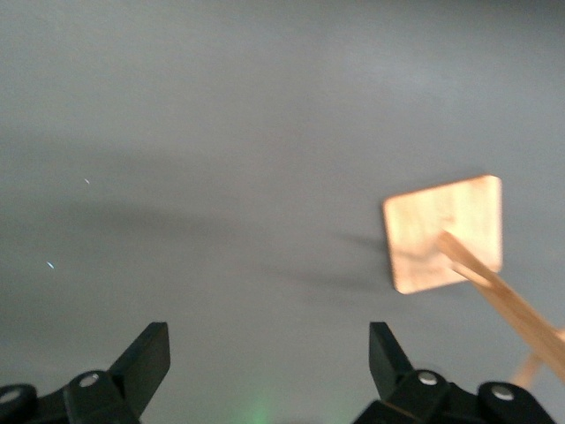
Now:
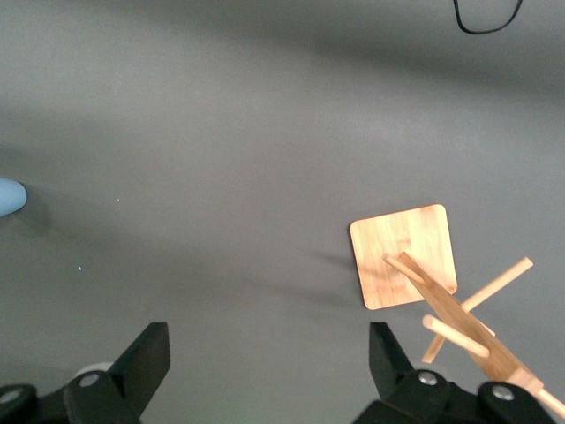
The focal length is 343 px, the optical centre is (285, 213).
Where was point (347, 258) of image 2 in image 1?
[378, 238]
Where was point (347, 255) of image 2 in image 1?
[378, 235]
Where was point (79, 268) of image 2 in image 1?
[51, 265]
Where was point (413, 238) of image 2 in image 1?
[458, 215]
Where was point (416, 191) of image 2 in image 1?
[466, 159]
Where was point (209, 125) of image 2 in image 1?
[202, 79]
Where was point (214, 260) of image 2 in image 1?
[220, 248]
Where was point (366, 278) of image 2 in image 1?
[400, 261]
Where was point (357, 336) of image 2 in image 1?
[385, 318]
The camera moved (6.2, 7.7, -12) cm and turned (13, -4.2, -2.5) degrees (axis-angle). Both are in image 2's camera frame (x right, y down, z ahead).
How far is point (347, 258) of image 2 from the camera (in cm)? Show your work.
Match in image 1: (378, 238)
Lens distortion: small
With the camera's turn undone = (378, 238) rotated by (-13, 4.2, 2.5) degrees = (408, 326)
Shift in y = 326 - 258 = 68 px
Pixels from centre = 326 - 213 = 113 px
Depth = (focal length * move down - pixels from centre * move ahead) / shift = (343 * 7.7 - 113 * (-12)) / 68 = (2641.1 - (-1356)) / 68 = 3997.1 / 68 = 58.8 cm
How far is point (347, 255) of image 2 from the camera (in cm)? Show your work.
Match in image 1: (378, 235)
Lens distortion: small
With the camera's turn undone = (378, 235) rotated by (-13, 4.2, 2.5) degrees = (408, 322)
Shift in y = 322 - 255 = 67 px
Pixels from centre = 322 - 213 = 109 px
Depth = (focal length * move down - pixels from centre * move ahead) / shift = (343 * 7.7 - 109 * (-12)) / 67 = (2641.1 - (-1308)) / 67 = 3949.1 / 67 = 58.9 cm
